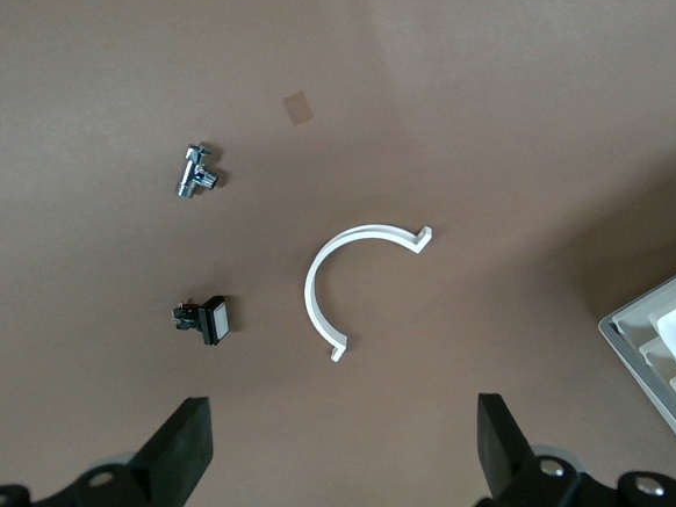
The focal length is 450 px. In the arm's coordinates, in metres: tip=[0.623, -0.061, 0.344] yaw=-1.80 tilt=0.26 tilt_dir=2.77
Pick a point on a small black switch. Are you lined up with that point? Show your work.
Small black switch: pixel (207, 319)
Spot straight below the gripper: (376, 183)
Gap right in the image ≈ -0.196 m
Gap up in the image ≈ -0.147 m
Image right, in the arm's axes = (cos(yaw), sin(yaw)) = (cos(-1.80), sin(-1.80)) = (-0.227, -0.974)
Image up, in the arm's axes = (-sin(yaw), cos(yaw)) = (0.974, -0.227)
Move = gap right × image right + gap up × image up = -0.196 × (-0.227, -0.974) + (-0.147) × (0.974, -0.227) = (-0.099, 0.224) m
New position = tip + move = (0.623, -0.061) + (-0.099, 0.224) = (0.524, 0.163) m
Distance to move = √((-0.099)² + 0.224²) = 0.245 m
Lined up (within 0.02 m)? 0.245 ≥ 0.02, so no
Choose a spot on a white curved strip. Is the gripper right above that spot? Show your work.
White curved strip: pixel (311, 284)
Spot straight below the gripper: (376, 183)
Gap right in the image ≈ -0.076 m
Gap up in the image ≈ -0.115 m
Image right, in the arm's axes = (cos(yaw), sin(yaw)) = (cos(-1.80), sin(-1.80)) = (-0.227, -0.974)
Image up, in the arm's axes = (-sin(yaw), cos(yaw)) = (0.974, -0.227)
Move = gap right × image right + gap up × image up = -0.076 × (-0.227, -0.974) + (-0.115) × (0.974, -0.227) = (-0.095, 0.100) m
New position = tip + move = (0.623, -0.061) + (-0.095, 0.100) = (0.528, 0.039) m
Distance to move = √((-0.095)² + 0.100²) = 0.138 m
Lined up (within 0.02 m)? 0.138 ≥ 0.02, so no
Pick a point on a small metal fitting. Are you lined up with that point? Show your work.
Small metal fitting: pixel (195, 169)
Spot straight below the gripper: (376, 183)
Gap right in the image ≈ -0.191 m
Gap up in the image ≈ 0.021 m
Image right, in the arm's axes = (cos(yaw), sin(yaw)) = (cos(-1.80), sin(-1.80)) = (-0.227, -0.974)
Image up, in the arm's axes = (-sin(yaw), cos(yaw)) = (0.974, -0.227)
Move = gap right × image right + gap up × image up = -0.191 × (-0.227, -0.974) + 0.021 × (0.974, -0.227) = (0.064, 0.181) m
New position = tip + move = (0.623, -0.061) + (0.064, 0.181) = (0.687, 0.120) m
Distance to move = √(0.064² + 0.181²) = 0.192 m
Lined up (within 0.02 m)? 0.192 ≥ 0.02, so no
